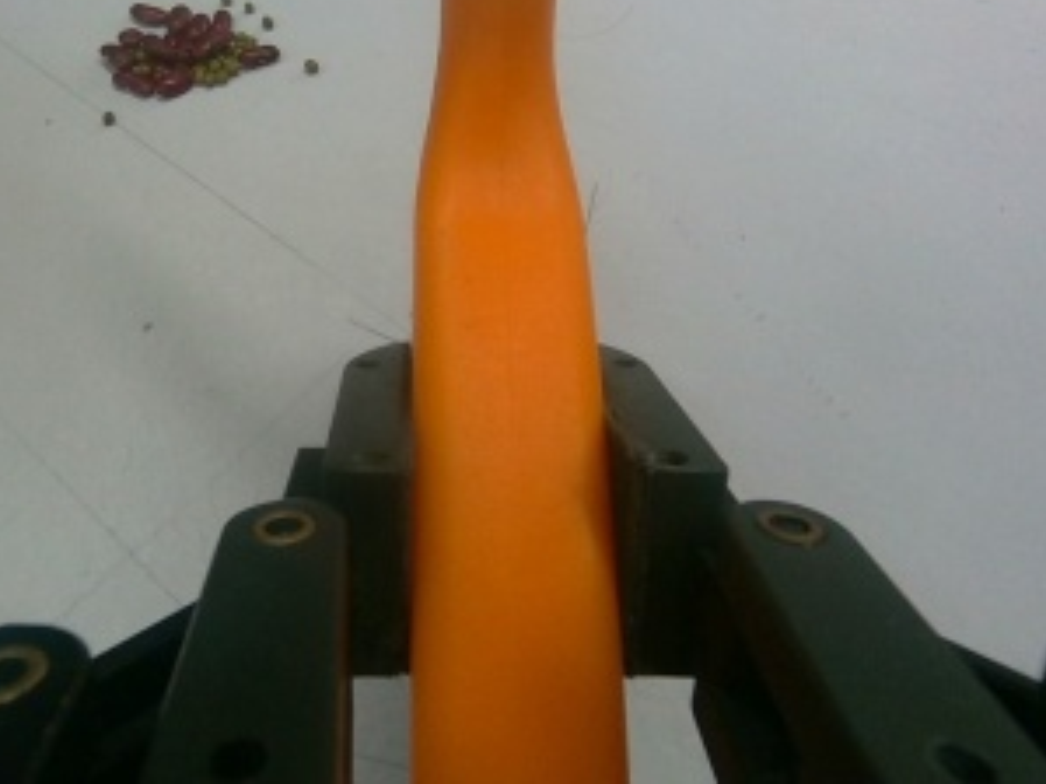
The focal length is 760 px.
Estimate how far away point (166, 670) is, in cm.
6.5
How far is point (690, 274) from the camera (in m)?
0.230
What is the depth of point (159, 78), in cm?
27.2
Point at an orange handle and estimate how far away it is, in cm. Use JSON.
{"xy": [519, 687], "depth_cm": 7.4}
